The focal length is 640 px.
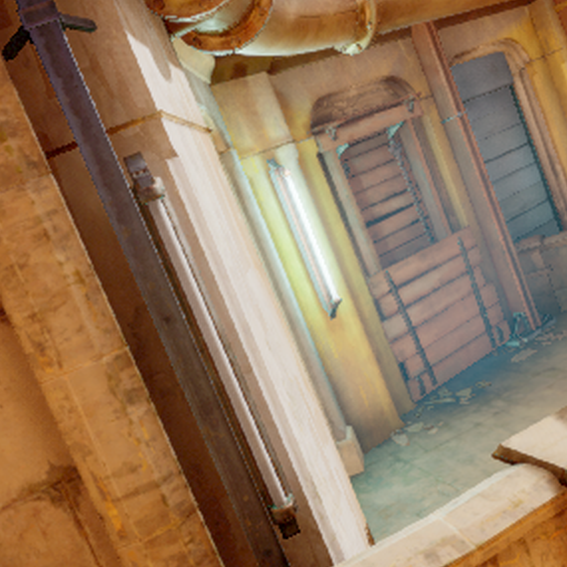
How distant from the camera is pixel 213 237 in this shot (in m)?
2.89

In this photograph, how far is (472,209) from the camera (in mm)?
7896

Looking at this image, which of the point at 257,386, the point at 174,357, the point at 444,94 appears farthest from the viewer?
the point at 444,94

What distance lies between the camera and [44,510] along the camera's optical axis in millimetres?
2434

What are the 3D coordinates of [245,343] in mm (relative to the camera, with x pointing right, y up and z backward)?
(-178, -273, -2883)

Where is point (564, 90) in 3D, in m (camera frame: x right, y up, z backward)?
(3.82, 2.64, -8.94)

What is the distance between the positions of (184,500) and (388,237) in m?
5.35

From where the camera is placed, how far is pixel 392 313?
701 cm

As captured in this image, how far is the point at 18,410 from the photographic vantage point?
7.89ft

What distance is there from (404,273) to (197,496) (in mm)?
4782

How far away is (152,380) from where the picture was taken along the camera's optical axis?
2.78 metres

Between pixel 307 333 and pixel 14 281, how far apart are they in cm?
401

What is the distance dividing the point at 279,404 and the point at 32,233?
134cm

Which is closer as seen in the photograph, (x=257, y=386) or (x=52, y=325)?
(x=52, y=325)

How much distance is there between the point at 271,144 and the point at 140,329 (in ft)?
12.5

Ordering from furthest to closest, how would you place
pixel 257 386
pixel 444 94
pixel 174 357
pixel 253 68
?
pixel 444 94 → pixel 253 68 → pixel 257 386 → pixel 174 357

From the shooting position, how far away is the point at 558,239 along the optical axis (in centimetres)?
812

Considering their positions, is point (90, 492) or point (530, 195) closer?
point (90, 492)

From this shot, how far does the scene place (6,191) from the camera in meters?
2.28

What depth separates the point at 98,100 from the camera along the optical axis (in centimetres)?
270

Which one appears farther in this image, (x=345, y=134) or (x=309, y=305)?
(x=345, y=134)

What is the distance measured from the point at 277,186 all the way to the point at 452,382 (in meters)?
3.13

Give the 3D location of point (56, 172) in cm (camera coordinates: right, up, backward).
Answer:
(-97, 47, -267)
